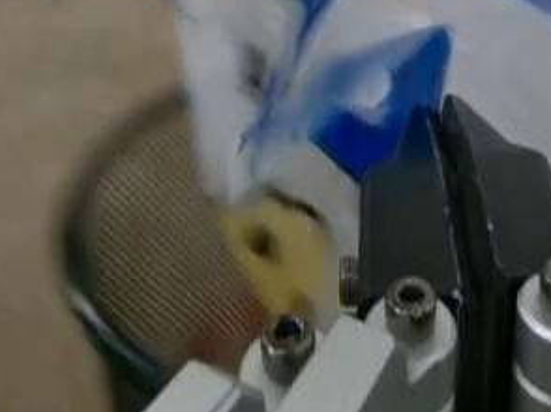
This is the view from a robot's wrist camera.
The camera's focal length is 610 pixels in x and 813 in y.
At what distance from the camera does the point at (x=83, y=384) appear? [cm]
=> around 56.4 cm
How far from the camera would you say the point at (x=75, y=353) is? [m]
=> around 0.590 m
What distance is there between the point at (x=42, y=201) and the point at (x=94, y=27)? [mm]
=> around 478 mm
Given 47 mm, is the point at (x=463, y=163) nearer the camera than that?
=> no
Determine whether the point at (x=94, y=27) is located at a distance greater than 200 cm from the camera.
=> no
